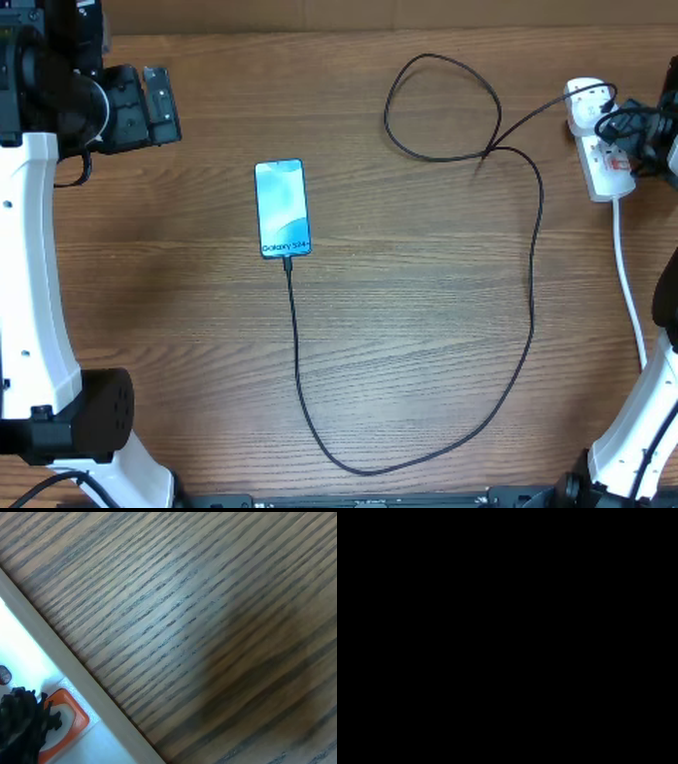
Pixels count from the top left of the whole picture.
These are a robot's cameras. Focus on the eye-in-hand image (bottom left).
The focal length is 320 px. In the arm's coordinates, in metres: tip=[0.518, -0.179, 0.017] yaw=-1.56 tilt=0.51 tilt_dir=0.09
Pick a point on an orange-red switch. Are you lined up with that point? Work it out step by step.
Orange-red switch: pixel (60, 710)
Spot straight below the gripper: (204, 689)
Gap right in the picture ≈ -0.048 m
Gap up in the picture ≈ -0.003 m
Picture right, in the arm's axes = (cos(yaw), sin(yaw)) = (cos(-1.56), sin(-1.56)) = (0.011, -1.000)
Picture up, in the arm's axes = (-sin(yaw), cos(yaw)) = (1.000, 0.011)
Move = gap right × picture right + gap up × picture up = -0.048 × (0.011, -1.000) + (-0.003) × (1.000, 0.011) = (-0.004, 0.048) m
Target = tip + move = (0.518, -0.179) + (-0.004, 0.048) = (0.514, -0.131) m
Length of the move = √((-0.004)² + 0.048²) = 0.048 m
Lined up (within 0.02 m)? 0.048 ≥ 0.02, so no
